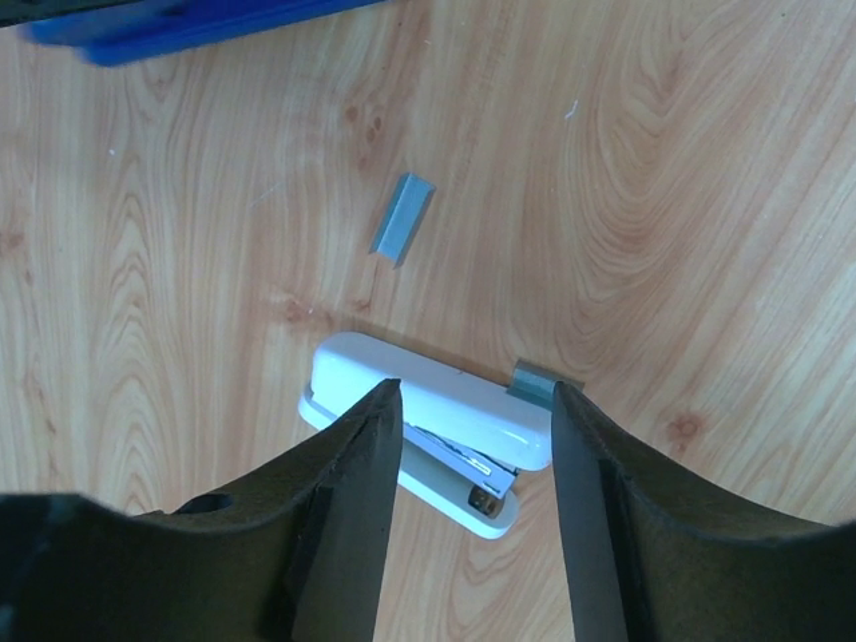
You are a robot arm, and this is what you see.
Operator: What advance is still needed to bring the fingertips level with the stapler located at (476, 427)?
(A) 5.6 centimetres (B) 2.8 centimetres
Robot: B
